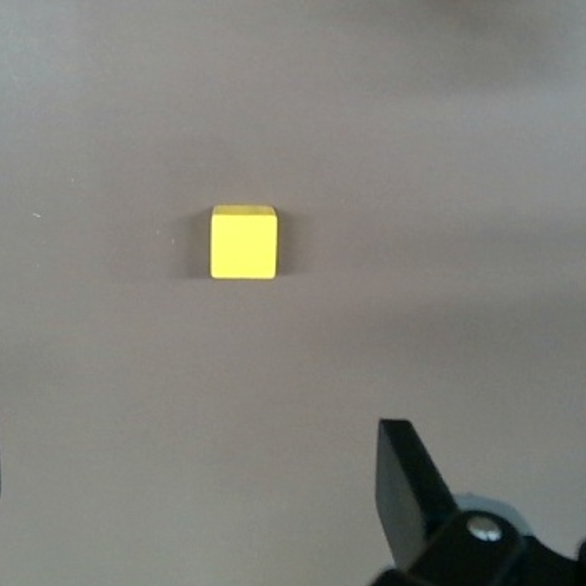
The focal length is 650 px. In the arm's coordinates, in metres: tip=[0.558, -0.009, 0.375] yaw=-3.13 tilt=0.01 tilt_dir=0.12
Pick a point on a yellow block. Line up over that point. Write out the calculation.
Yellow block: pixel (241, 229)
Going straight down, the gripper lands at: (221, 229)
Offset right in the picture ≈ 0.015 m
Offset up in the picture ≈ -0.001 m
Picture right, in the arm's axes = (cos(yaw), sin(yaw)) = (cos(-3.13), sin(-3.13)) = (-1.000, -0.012)
Picture up, in the arm's axes = (-sin(yaw), cos(yaw)) = (0.012, -1.000)
Move = offset right × picture right + offset up × picture up = 0.015 × (-1.000, -0.012) + (-0.001) × (0.012, -1.000) = (-0.015, 0.001) m
New position = tip + move = (0.558, -0.009) + (-0.015, 0.001) = (0.543, -0.008) m
Distance to move = √((-0.015)² + 0.001²) = 0.015 m
Lined up already (within 0.02 m)? 0.015 < 0.02, so yes
